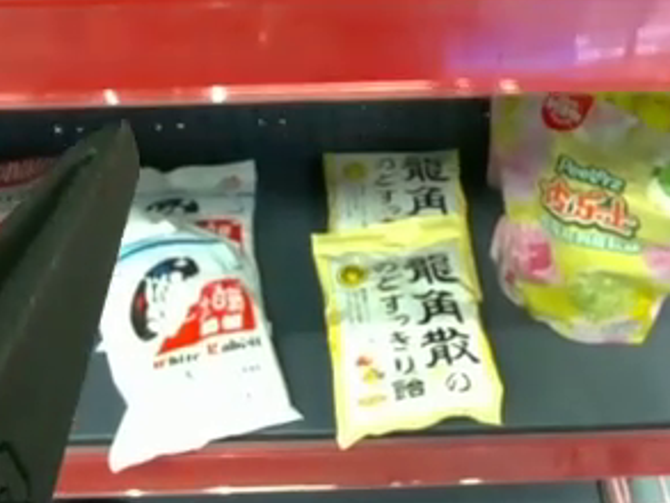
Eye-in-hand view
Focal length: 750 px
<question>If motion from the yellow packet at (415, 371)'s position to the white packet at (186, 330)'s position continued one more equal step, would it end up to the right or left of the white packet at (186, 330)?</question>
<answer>Left.</answer>
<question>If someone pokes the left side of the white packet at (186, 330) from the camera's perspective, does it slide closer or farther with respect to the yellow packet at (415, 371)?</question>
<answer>Closer.</answer>
